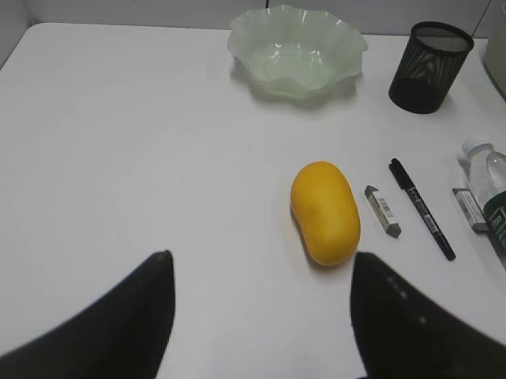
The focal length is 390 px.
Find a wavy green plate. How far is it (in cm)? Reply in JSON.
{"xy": [296, 49], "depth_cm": 64.5}
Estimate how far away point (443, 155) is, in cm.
51.0
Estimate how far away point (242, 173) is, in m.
0.464
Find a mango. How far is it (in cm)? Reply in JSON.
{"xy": [324, 212], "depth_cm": 37.5}
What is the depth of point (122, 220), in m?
0.408
